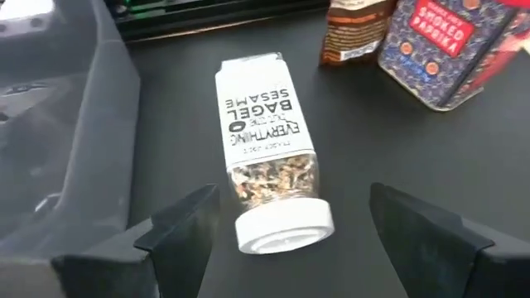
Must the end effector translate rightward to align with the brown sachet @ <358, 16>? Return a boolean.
True
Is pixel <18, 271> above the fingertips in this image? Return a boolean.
False.
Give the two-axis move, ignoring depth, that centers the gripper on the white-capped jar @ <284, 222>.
0.003 metres left; 0.008 metres down.
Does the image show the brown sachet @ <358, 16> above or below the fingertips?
Above.
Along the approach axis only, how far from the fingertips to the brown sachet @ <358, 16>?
Around 0.093 metres.
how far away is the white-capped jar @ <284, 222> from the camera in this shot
Around 0.108 metres.
